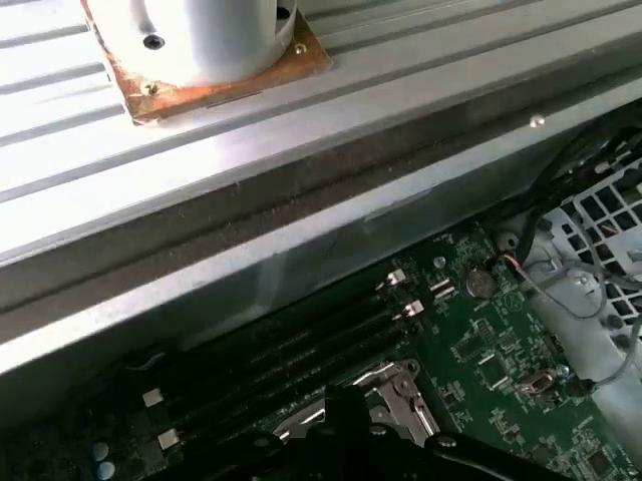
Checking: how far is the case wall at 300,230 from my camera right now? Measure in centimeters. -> 8.7 centimeters
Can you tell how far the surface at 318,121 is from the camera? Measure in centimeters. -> 30.5 centimeters
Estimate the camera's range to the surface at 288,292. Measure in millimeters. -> 206 millimeters
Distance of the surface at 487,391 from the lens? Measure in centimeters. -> 23.4 centimeters
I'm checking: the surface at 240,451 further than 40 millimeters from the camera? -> yes
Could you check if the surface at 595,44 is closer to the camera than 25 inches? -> yes
